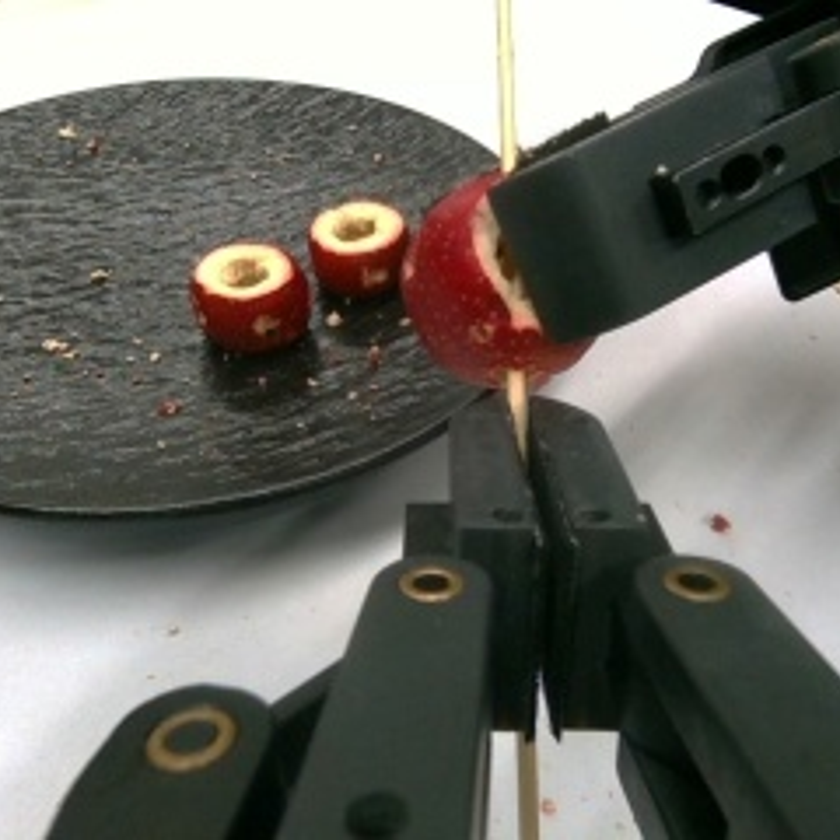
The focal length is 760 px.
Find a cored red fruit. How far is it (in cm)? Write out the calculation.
Position in the image: (246, 285)
Edges: (190, 297), (309, 297)
Size in the image = 309 - 190 = 119 px
Real size: about 3.0 cm
Depth = focal length * real size / size in the image = 760 * 3.0 / 119 = 19.2 cm
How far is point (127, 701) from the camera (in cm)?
14.6
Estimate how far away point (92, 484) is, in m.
0.156
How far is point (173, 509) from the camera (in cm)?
15.0
